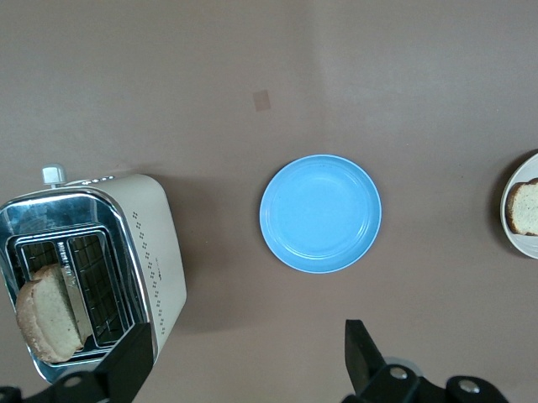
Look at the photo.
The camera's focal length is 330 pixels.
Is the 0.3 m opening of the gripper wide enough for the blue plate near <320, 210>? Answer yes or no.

yes

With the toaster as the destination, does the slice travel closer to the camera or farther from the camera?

closer

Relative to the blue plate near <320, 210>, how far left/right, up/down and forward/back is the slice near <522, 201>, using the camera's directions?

right by 0.334 m; up by 0.014 m; back by 0.009 m

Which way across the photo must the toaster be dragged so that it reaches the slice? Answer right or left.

right

